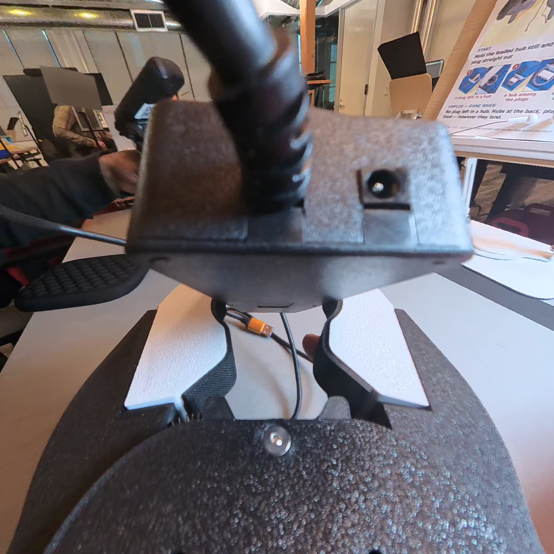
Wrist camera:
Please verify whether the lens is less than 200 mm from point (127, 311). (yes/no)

no

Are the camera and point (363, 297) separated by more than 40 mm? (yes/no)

yes

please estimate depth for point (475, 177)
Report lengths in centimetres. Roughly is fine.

approx. 159 cm

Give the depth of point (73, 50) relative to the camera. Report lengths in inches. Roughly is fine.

approx. 184 in

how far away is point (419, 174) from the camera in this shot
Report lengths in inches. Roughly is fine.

approx. 2 in

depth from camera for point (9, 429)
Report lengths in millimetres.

approx. 211 mm

